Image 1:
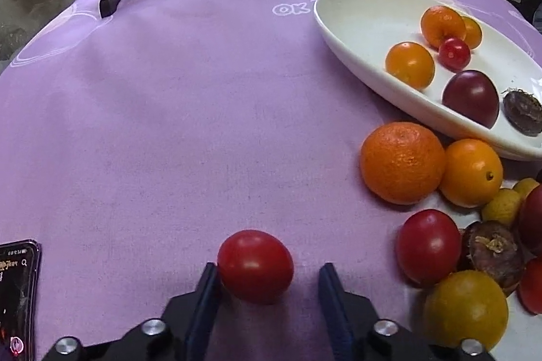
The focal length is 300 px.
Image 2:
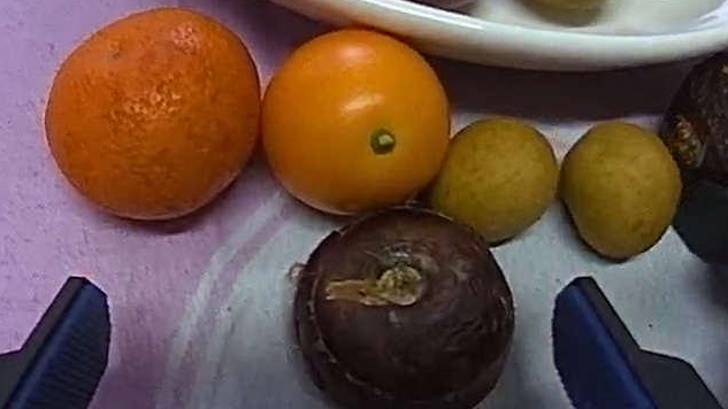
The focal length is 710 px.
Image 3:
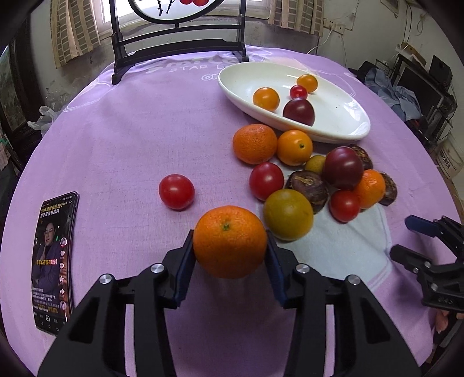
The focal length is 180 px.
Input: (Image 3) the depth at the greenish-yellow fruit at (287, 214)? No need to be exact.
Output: About 11 cm.
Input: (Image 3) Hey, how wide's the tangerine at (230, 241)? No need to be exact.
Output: 4 cm
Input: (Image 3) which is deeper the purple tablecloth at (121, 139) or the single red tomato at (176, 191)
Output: Looks like the purple tablecloth.
